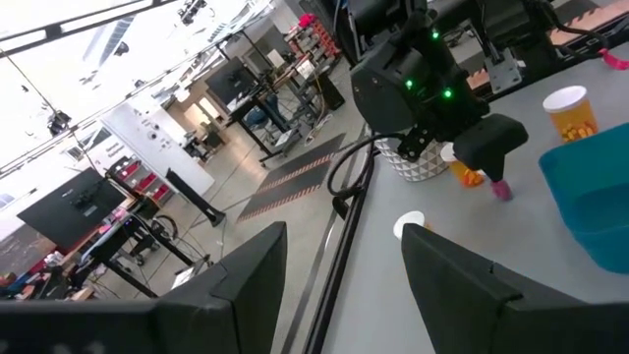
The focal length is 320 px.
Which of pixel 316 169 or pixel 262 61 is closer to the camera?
pixel 316 169

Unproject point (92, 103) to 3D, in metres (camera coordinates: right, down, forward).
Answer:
(-2.994, -1.015, 4.202)

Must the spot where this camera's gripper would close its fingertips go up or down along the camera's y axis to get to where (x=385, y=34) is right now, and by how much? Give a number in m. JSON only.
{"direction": "up", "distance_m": 0.160}

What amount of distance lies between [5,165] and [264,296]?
4.904 metres

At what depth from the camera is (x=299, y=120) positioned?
4206 millimetres

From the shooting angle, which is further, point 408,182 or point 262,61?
point 262,61

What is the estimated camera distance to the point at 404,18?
304 millimetres

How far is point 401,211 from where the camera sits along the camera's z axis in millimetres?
541

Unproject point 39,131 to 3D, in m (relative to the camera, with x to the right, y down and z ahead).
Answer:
(-3.335, -0.584, 3.782)

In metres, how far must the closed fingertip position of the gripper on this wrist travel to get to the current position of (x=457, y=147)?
0.251

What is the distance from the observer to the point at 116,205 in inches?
110.01

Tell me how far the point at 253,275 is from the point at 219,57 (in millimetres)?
5309

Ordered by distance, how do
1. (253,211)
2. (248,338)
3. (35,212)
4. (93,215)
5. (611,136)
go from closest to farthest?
(248,338) < (611,136) < (35,212) < (93,215) < (253,211)

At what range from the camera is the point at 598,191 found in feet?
1.123

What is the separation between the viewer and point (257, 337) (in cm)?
7.2

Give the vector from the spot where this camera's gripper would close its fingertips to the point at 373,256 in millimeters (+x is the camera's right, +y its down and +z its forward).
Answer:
(80, 102, 395)

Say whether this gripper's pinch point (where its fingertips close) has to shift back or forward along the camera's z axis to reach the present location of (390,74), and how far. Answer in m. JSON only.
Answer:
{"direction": "forward", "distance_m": 0.170}

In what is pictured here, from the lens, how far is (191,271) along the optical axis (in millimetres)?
2927

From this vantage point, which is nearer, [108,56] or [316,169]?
[316,169]

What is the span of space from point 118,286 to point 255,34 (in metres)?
3.736

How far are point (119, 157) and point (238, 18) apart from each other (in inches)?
104.36

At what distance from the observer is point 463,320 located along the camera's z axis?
70 mm

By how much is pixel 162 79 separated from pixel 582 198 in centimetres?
521.7

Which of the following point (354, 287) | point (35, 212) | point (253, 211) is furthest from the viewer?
point (253, 211)

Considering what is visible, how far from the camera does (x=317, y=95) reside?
160.41 inches

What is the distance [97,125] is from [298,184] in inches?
118.95

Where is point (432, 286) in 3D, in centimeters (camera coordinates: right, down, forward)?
(3.0, 2.8, 8.4)
